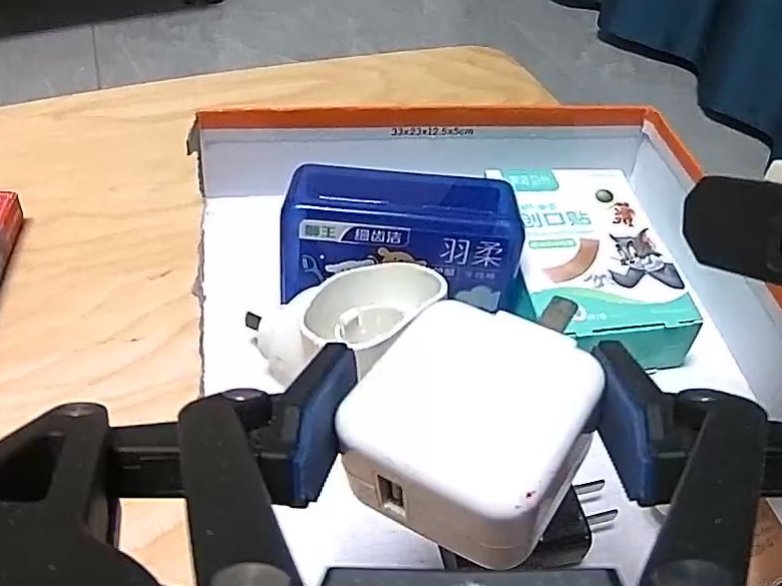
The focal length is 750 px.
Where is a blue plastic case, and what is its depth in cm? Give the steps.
Position in the image: (346, 216)
Opposite edges: (281, 232), (521, 242)
Apparent span = √((521 − 281)² + (242 − 232)²) = 240 px
True span ≈ 8.4 cm
Distance from the camera = focal length × true span / apparent span = 750 × 8.4 / 240 = 26.2 cm
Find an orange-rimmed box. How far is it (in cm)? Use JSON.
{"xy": [252, 149], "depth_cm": 31.7}
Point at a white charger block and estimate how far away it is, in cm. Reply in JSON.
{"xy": [463, 439], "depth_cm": 11.5}
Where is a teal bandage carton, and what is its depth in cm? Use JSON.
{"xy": [591, 248], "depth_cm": 29.4}
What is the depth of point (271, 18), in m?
1.252
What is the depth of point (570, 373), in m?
0.124
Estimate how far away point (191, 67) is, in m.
1.091
